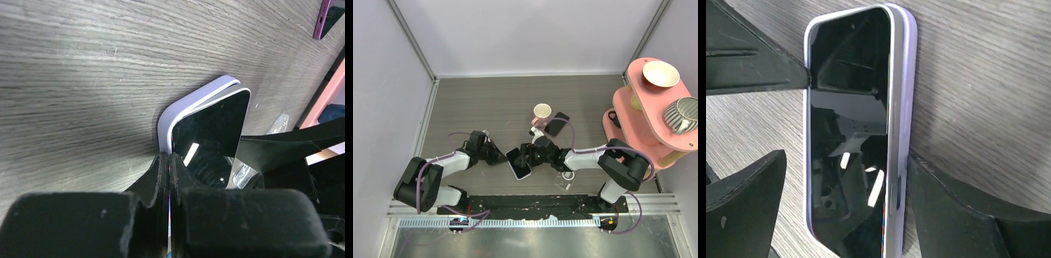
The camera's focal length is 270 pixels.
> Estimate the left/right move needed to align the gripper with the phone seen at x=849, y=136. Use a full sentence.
For the fingers to line up with the phone seen at x=849, y=136, the hand should shift 0.2 cm to the right.
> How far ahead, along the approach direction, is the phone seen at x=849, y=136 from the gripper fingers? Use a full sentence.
The forward offset of the phone seen at x=849, y=136 from the gripper's fingertips along the gripper's axis is 1.5 cm.
